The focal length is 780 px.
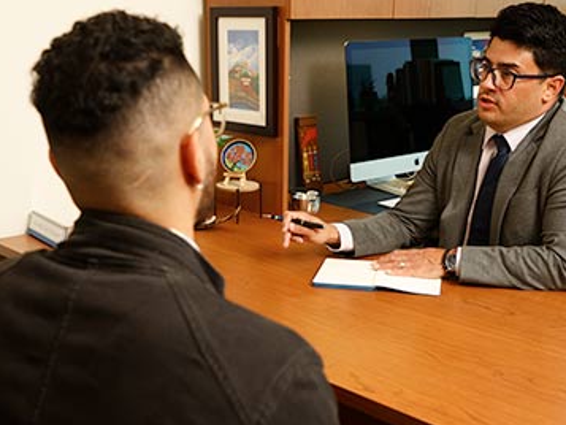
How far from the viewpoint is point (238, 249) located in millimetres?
2179

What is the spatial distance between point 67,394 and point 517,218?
1538mm

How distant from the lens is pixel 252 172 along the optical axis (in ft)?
8.53

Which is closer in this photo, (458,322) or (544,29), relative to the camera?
(458,322)

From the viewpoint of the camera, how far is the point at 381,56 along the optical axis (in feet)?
8.69

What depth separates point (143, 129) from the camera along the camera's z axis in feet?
2.76

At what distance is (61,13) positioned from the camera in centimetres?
227

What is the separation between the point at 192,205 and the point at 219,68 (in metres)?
1.73

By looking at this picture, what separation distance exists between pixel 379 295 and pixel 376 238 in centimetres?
34

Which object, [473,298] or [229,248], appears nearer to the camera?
[473,298]

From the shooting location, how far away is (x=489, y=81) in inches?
80.3

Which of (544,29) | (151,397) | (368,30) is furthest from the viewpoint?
(368,30)

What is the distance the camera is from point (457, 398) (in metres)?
1.36

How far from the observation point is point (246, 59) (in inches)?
97.0

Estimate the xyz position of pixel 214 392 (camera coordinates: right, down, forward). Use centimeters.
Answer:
(-6, 17, 73)

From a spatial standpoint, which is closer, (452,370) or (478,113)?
(452,370)

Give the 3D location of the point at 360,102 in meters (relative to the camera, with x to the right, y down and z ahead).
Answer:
(0.26, -0.37, 2.61)

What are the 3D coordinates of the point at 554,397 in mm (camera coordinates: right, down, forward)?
(470, 321, 1364)

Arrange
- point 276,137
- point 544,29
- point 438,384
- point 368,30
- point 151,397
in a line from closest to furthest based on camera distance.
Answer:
point 151,397 < point 438,384 < point 544,29 < point 276,137 < point 368,30

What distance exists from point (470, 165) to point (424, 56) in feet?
2.67

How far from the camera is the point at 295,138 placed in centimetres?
282

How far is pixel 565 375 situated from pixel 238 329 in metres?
0.91

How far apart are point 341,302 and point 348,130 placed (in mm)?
1119
